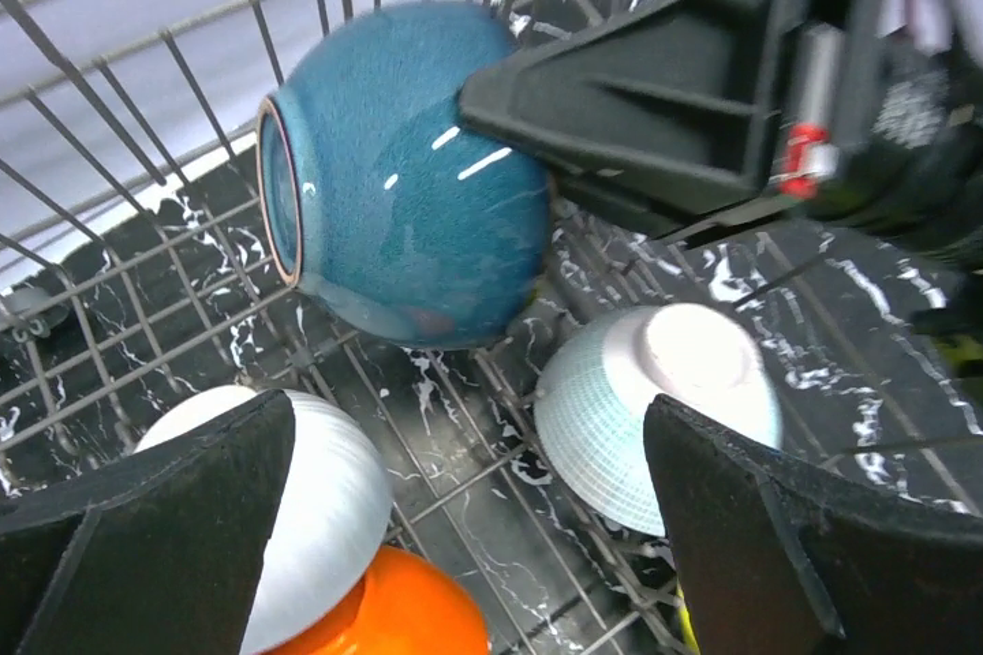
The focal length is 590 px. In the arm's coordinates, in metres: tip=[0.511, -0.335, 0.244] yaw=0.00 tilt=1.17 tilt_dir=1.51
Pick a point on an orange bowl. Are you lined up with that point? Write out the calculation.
Orange bowl: pixel (408, 613)
Going straight down, the gripper lands at: (424, 467)
Offset right in the image ≈ -0.010 m
Offset up in the image ≈ -0.068 m
Image right, in the arm's axes = (cos(yaw), sin(yaw)) = (cos(0.00), sin(0.00)) = (1.000, 0.000)
Image up, in the arm's axes = (-sin(yaw), cos(yaw)) = (0.000, 1.000)
Move = offset right * image right + offset up * image up = -0.010 * (1.000, 0.000) + (-0.068) * (0.000, 1.000) = (-0.010, -0.068) m
New position = tip + move = (0.511, -0.335) + (-0.010, -0.068) = (0.501, -0.403) m
Distance to move = sqrt((-0.010)^2 + (-0.068)^2) = 0.069 m
Lined up (within 0.02 m)? 0.069 >= 0.02, so no
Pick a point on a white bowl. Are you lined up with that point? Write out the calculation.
White bowl: pixel (677, 351)
Going straight down, the gripper lands at: (424, 467)
Offset right in the image ≈ 0.095 m
Offset up in the image ≈ 0.036 m
Image right, in the arm's axes = (cos(yaw), sin(yaw)) = (cos(0.00), sin(0.00)) = (1.000, 0.000)
Image up, in the arm's axes = (-sin(yaw), cos(yaw)) = (0.000, 1.000)
Move = offset right * image right + offset up * image up = 0.095 * (1.000, 0.000) + 0.036 * (0.000, 1.000) = (0.095, 0.036) m
New position = tip + move = (0.511, -0.335) + (0.095, 0.036) = (0.606, -0.299) m
Distance to move = sqrt(0.095^2 + 0.036^2) = 0.102 m
Lined up (within 0.02 m)? 0.102 >= 0.02, so no
